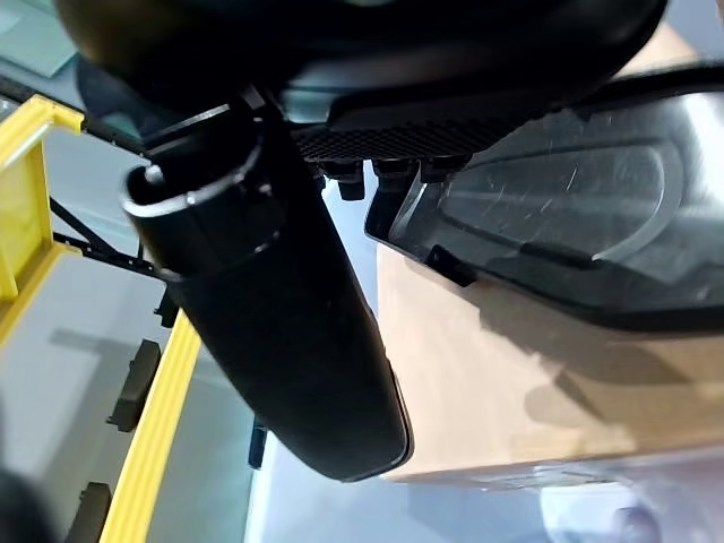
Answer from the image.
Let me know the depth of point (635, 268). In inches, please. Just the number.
5.8
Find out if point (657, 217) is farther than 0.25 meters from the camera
no
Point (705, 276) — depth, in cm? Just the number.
12.6
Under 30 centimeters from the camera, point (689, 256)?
yes
